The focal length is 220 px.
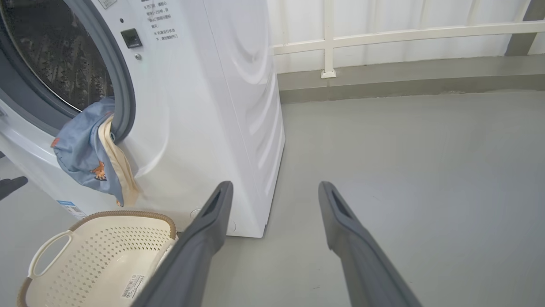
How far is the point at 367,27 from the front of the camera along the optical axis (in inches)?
34.28

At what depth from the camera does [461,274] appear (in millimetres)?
374

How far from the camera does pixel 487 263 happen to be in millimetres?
379

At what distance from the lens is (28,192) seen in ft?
2.686

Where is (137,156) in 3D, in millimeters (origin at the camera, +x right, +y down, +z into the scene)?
(-253, 6, 399)

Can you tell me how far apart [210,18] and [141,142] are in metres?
0.243

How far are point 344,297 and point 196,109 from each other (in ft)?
1.322

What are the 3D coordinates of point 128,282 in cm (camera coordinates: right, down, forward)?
(-33.4, 29.9, 48.6)

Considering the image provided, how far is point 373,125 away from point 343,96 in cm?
22.2

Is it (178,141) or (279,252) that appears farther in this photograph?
(279,252)

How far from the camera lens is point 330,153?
0.688 meters

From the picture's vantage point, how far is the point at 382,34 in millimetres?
828

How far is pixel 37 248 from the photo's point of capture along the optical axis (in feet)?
2.010

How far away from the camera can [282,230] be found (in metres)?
0.510

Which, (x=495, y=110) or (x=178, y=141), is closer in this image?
(x=178, y=141)

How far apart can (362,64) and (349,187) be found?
70.5 cm

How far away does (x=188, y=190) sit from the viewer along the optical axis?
413 millimetres

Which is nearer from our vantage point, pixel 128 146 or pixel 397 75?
pixel 128 146

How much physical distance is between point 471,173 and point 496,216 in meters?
0.127

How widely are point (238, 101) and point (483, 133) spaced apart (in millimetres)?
745

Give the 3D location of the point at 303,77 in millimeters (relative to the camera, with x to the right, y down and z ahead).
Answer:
(146, -348, 1000)

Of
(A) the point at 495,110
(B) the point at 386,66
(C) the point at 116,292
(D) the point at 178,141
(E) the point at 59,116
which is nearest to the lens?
(D) the point at 178,141

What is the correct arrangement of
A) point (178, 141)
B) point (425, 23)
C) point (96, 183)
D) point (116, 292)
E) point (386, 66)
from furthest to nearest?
1. point (386, 66)
2. point (425, 23)
3. point (116, 292)
4. point (96, 183)
5. point (178, 141)
